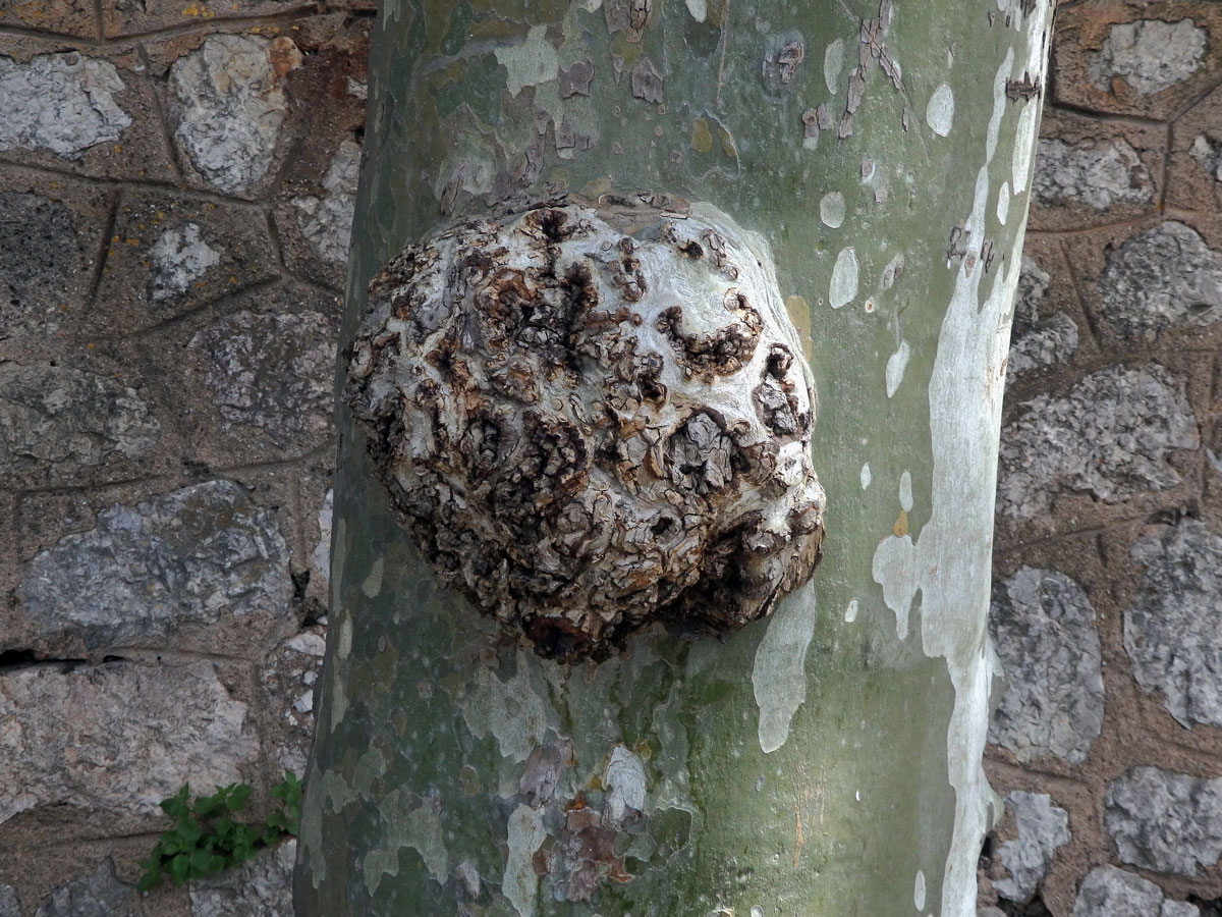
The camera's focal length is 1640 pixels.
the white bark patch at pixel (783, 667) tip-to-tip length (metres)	0.10
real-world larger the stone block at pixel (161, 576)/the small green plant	stone block
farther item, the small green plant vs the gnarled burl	small green plant
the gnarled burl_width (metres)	0.30
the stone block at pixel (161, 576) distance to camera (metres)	1.93
